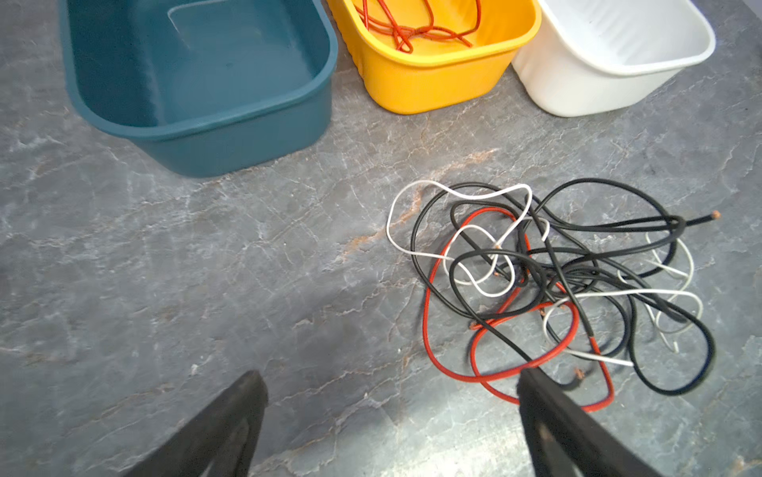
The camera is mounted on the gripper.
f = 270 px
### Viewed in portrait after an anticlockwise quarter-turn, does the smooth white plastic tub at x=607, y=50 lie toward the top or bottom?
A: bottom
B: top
B

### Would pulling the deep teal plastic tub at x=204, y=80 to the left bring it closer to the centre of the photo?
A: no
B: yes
A

